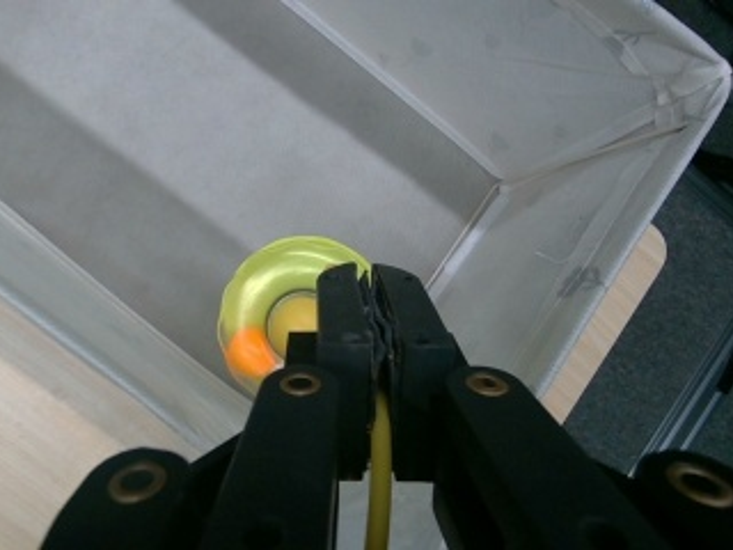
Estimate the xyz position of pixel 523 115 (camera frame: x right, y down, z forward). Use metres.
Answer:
(0.106, -0.109, 0.351)

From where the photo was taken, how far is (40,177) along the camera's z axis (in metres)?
0.343

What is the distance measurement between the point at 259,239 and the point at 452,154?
6.78 inches

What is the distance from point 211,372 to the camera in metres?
0.362

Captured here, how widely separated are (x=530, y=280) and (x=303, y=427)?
23.8 cm

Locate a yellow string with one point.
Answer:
(381, 482)

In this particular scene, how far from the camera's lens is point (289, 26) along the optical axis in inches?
15.52

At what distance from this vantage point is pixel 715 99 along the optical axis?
24.5cm

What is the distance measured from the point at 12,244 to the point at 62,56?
0.171 metres

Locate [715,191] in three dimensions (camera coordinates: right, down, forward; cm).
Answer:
(82.0, -19.8, 125.1)

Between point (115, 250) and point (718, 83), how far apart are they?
370 millimetres

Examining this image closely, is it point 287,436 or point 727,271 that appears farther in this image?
point 727,271

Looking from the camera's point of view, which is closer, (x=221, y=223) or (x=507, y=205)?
(x=221, y=223)

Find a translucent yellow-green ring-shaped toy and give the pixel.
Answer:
(287, 301)

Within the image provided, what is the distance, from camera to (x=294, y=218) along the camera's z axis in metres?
0.384

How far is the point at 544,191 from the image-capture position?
1.160ft

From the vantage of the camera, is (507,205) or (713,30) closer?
(507,205)

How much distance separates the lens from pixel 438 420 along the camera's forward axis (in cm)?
8.1

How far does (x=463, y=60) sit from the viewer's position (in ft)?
1.135
